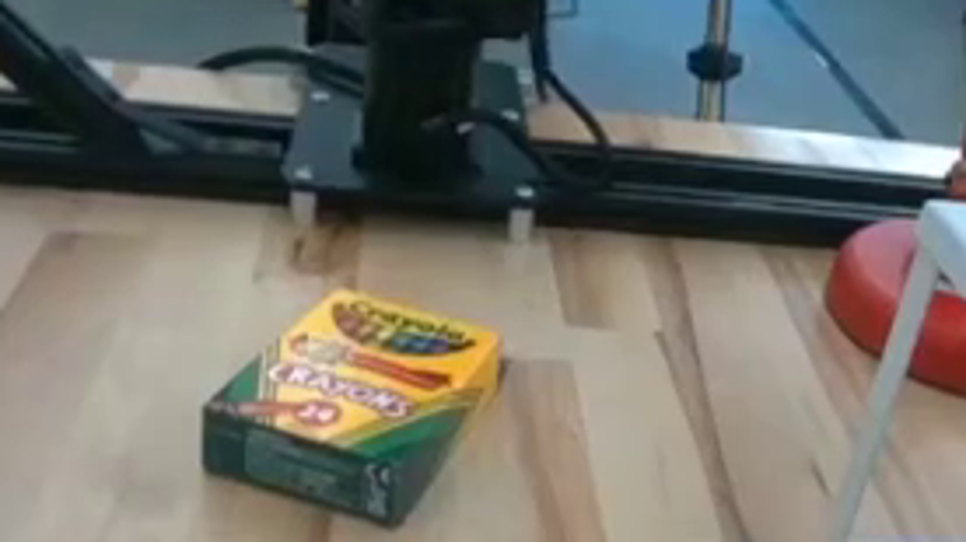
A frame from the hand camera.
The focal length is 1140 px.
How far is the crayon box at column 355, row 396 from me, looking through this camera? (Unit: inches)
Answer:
About 15.7 in.
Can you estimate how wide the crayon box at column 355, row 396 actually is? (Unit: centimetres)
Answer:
Something like 7.9 cm.
